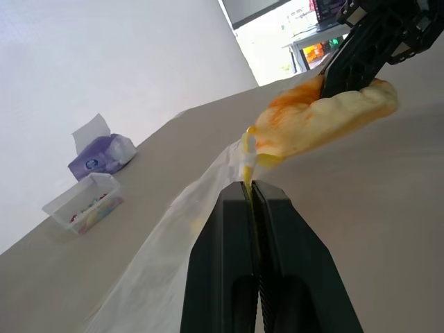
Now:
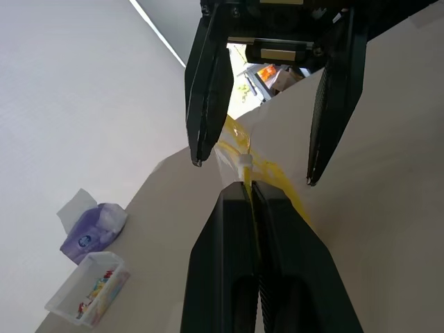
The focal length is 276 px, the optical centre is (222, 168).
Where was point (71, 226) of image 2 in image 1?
[83, 148]
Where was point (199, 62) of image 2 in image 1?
moved
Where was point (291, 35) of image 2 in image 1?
moved
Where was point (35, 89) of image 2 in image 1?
[77, 9]
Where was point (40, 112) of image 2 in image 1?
[77, 34]
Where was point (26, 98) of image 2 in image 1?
[67, 16]
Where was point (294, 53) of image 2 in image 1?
moved
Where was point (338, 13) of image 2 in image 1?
moved
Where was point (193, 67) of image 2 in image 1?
moved
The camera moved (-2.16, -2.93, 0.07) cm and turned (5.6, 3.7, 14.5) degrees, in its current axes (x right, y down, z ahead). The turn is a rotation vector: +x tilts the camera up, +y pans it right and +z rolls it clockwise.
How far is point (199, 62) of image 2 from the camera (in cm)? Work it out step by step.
In image 1: it moved, so can't triangulate
Estimated depth ≈ 12.5 cm
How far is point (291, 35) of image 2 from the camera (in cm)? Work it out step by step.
In image 1: it moved, so can't triangulate
Estimated depth ≈ 13.8 cm
